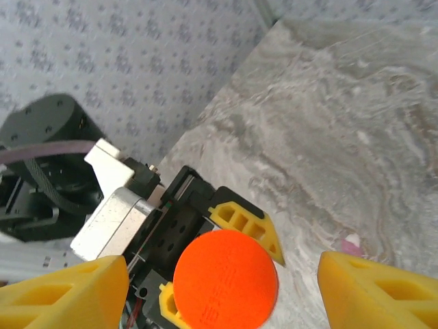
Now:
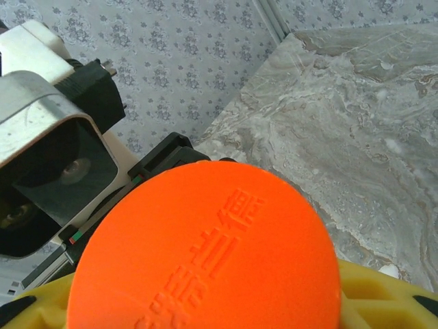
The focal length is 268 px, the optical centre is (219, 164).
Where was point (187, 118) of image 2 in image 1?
[181, 102]
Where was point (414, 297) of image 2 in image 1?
on the gripper
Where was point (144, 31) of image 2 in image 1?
[140, 21]
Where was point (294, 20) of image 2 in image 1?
[282, 8]
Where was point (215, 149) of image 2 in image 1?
[210, 133]
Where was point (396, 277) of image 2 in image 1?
[357, 243]
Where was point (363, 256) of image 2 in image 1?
[335, 227]
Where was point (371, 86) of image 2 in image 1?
[349, 82]
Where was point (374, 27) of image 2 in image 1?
[354, 24]
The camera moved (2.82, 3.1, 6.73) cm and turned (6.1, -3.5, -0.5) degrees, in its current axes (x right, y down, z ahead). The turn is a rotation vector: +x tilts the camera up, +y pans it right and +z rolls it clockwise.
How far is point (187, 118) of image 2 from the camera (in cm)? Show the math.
Match in image 1: (181, 102)
Lens distortion: small
Corrected for the turn = (181, 102) rotated by (-6.1, 3.5, 0.5) degrees = (199, 132)
Disparity in y = 132 - 118 = 14 px
Pixels from centre = 132 - 164 = -32 px
Depth = (focal length * move down - pixels from centre * move ahead) / disparity = (268 * 3.1 - (-32) * 6.73) / 14 = (830.8 - (-215.36)) / 14 = 1046.16 / 14 = 74.7 cm
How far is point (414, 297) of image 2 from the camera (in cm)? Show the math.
Match in image 1: it moves with the camera, so can't triangulate
Estimated depth: about 6.1 cm
